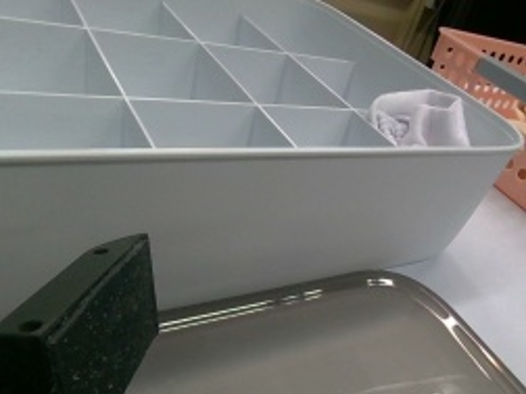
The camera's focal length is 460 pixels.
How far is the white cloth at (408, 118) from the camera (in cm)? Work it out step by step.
True size ≈ 5.0 cm
Edge pixels: (372, 120), (462, 116)
Apparent size = √((462 - 372)² + (120 - 116)²) = 90 px
Distance = focal length × true size / apparent size = 460 × 5.0 / 90 = 25.6 cm
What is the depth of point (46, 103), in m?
0.174
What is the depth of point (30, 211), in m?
0.116
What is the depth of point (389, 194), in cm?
18.9
